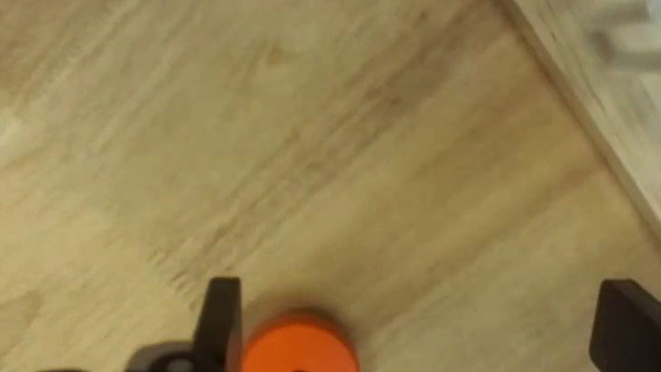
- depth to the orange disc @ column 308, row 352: 0.195 m
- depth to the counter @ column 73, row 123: 0.191 m
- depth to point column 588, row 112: 0.187 m
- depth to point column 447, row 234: 0.202 m
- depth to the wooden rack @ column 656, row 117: 0.188 m
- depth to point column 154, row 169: 0.194 m
